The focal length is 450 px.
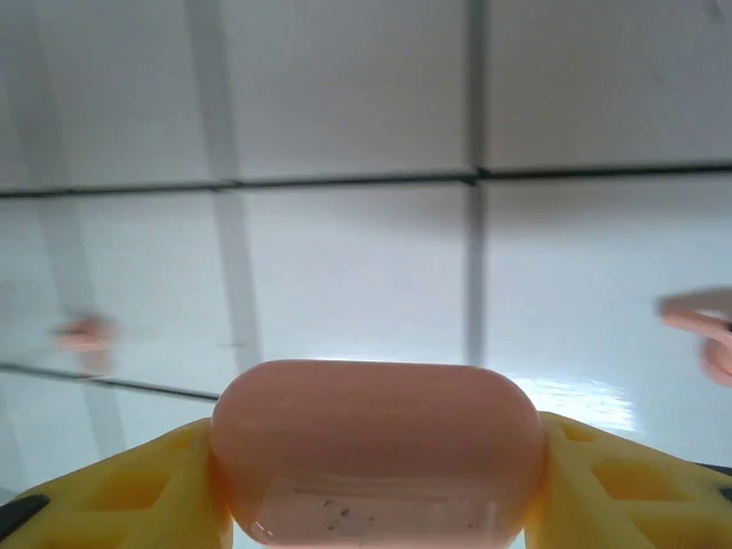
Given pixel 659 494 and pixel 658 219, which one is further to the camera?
pixel 658 219

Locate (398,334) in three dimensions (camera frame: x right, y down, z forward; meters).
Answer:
(0.013, 0.022, 0.178)

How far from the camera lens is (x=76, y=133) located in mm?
204

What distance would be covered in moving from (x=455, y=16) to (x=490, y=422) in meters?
0.127

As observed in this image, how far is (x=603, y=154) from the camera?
13.9cm

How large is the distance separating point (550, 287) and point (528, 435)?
0.092m

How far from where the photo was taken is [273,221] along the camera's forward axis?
18.3cm

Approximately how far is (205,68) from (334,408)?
155 mm

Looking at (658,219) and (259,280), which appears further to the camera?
(259,280)

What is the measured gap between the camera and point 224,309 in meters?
0.202

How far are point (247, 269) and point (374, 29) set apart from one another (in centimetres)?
10.5

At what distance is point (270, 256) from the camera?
0.187 metres

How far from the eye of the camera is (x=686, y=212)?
136 mm

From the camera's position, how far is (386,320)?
178 mm

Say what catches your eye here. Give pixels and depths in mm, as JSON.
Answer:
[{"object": "table", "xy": [343, 275], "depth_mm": 179}, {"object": "pink charging case", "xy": [374, 429], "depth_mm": 73}]

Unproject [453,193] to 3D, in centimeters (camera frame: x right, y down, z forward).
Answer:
(3.0, -3.0, 15.7)

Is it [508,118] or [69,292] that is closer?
[508,118]

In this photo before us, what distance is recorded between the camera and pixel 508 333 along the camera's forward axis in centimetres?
16.3
